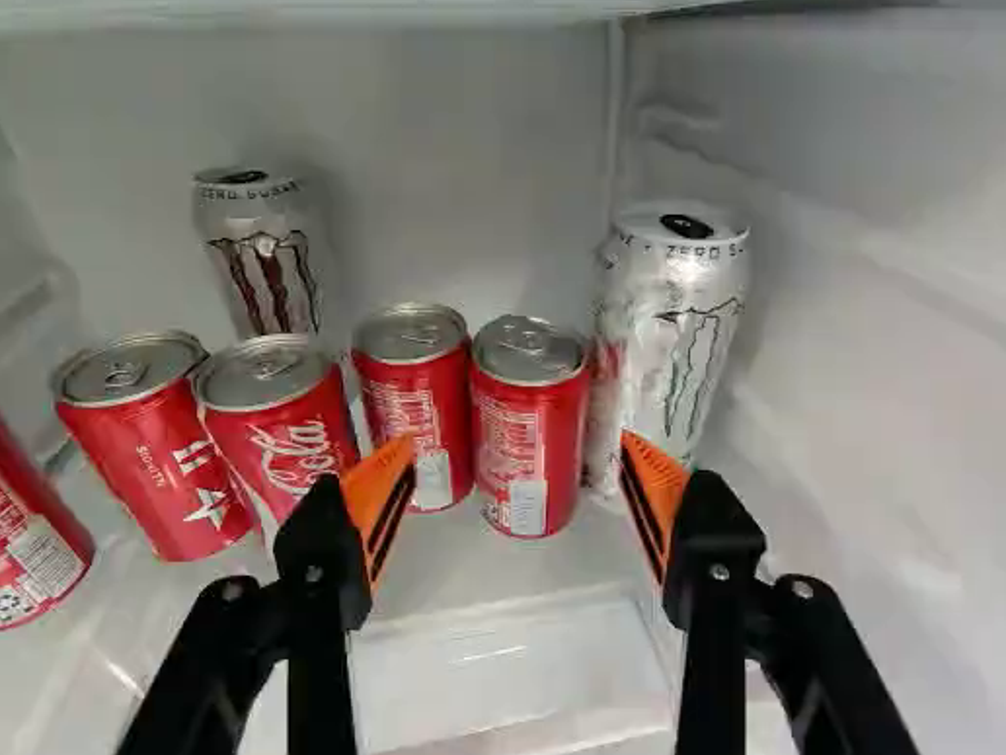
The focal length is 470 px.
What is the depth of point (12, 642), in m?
0.221
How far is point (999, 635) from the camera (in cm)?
13.1
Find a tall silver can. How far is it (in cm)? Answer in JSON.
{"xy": [675, 260], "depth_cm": 17.9}
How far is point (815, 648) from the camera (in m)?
0.101
